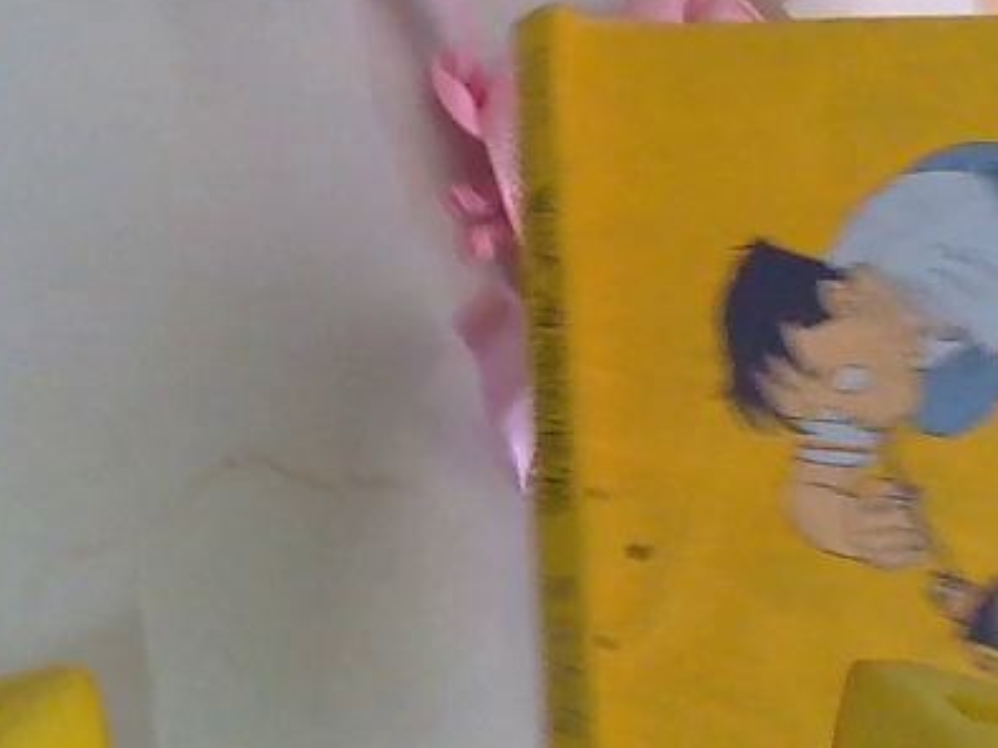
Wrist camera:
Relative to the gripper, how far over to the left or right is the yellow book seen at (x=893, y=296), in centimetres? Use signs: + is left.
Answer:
-7.5
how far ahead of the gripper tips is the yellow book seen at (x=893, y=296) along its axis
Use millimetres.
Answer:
94
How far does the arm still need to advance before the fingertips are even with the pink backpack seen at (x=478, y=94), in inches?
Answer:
11.7
